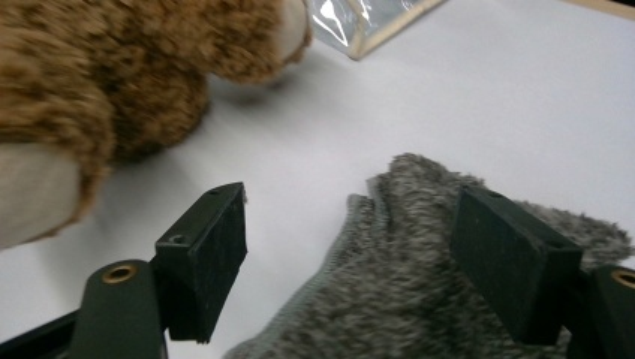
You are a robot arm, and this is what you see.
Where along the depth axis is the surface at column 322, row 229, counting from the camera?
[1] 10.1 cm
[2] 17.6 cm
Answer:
2
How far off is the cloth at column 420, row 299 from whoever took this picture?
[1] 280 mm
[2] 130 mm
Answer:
2
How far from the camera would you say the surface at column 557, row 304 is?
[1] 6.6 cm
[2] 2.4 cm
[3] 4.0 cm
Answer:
1
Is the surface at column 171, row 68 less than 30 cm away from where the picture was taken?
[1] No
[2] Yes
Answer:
2
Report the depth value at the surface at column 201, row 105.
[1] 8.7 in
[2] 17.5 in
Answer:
1
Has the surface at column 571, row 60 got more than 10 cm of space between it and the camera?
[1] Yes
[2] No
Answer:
1
